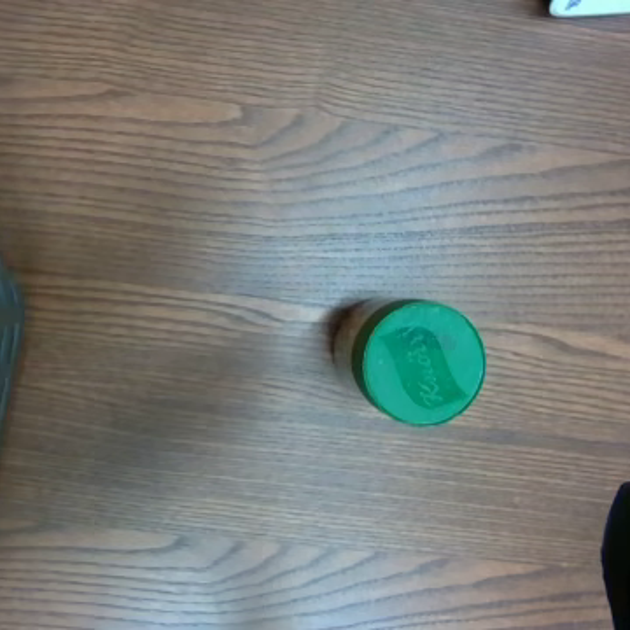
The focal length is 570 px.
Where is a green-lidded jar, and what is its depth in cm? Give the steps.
Location: (408, 347)
Opposite edges: (410, 300), (410, 424)
Size in the image = 424 − 300 = 124 px
True size ≈ 6.4 cm
Depth = focal length × true size ÷ size in the image = 570 × 6.4 ÷ 124 = 29.4 cm
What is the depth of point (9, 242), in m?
0.361
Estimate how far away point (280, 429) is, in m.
0.376
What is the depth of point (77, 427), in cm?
36.8
